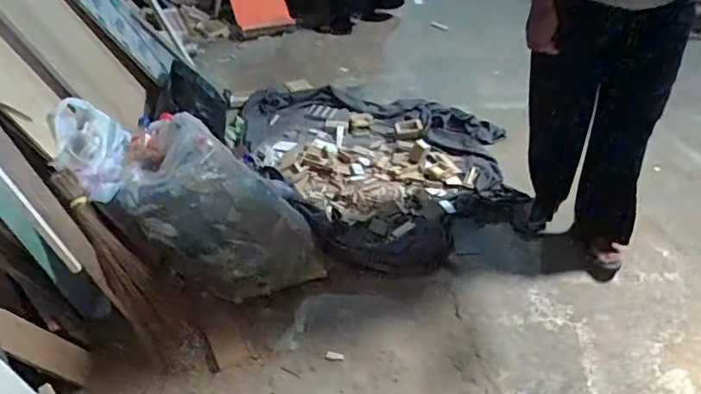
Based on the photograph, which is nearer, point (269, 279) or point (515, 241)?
point (269, 279)

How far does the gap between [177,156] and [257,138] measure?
106.7cm

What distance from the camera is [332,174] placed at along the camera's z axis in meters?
2.15

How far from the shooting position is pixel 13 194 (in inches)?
48.47

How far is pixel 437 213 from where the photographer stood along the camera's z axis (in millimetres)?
1966

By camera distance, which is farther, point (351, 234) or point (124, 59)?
point (124, 59)

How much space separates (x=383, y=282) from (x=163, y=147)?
2.522ft

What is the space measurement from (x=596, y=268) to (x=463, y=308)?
48.3cm

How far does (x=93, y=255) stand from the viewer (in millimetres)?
1416

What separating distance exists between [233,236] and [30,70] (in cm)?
76.8

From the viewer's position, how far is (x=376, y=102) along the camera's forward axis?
2.68m

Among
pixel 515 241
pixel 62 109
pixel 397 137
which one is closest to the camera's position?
pixel 62 109

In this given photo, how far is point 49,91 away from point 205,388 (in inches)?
38.98

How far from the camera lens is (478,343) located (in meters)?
1.55

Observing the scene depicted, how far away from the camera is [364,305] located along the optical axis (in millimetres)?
1647

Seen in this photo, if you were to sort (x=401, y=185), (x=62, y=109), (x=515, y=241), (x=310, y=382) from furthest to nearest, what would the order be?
(x=401, y=185), (x=515, y=241), (x=62, y=109), (x=310, y=382)

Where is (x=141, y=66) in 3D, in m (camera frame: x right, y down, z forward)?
(-0.891, -0.557, 2.314)

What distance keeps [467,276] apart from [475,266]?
55 millimetres

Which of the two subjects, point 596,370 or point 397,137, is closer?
point 596,370

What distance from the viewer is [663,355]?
152.5cm

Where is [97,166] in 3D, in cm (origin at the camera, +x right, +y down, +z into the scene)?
(-70.0, -8.5, 150.6)

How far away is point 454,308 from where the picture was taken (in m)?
1.65

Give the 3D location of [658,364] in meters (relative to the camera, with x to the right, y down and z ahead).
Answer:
(0.849, 0.461, 1.499)
